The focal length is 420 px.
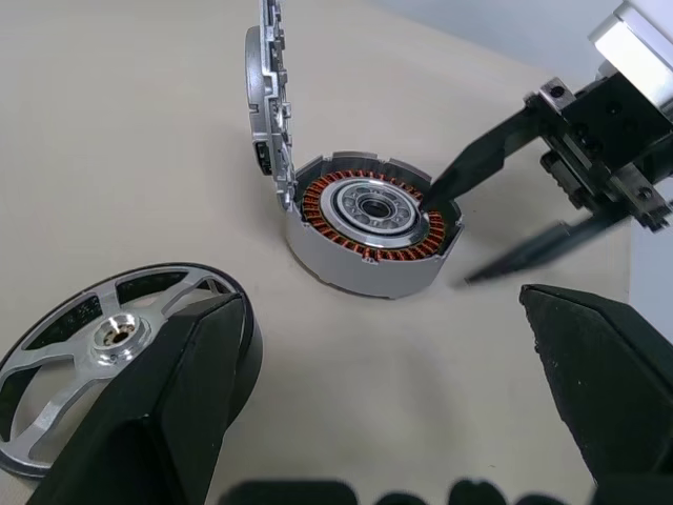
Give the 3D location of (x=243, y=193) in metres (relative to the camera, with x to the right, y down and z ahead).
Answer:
(-0.047, -0.031, 0.210)

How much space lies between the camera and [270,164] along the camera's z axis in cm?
15.0

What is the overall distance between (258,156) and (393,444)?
0.110 metres

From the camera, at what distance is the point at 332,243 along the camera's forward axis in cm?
17.4

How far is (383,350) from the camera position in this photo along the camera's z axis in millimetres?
167

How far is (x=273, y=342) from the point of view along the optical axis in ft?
0.516

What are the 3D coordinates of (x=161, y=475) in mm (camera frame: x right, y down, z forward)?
(-26, 33, 61)

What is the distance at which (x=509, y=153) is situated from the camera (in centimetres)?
20.2

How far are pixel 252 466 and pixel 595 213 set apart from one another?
170 mm

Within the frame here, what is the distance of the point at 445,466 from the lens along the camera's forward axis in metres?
0.140

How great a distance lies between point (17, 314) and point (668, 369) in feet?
0.574

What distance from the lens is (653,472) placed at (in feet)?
0.202

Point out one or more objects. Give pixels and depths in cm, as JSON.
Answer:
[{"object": "dark ridged lid", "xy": [268, 95], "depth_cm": 13.6}, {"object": "motor housing", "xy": [373, 221], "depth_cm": 19.4}, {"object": "spoked rotor", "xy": [105, 347], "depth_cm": 12.1}]

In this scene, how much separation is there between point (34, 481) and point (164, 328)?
0.069 m

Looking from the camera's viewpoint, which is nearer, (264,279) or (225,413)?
(225,413)

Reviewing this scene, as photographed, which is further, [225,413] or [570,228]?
[570,228]

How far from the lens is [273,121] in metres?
0.139

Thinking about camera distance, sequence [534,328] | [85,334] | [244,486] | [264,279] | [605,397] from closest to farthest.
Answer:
1. [244,486]
2. [605,397]
3. [534,328]
4. [85,334]
5. [264,279]
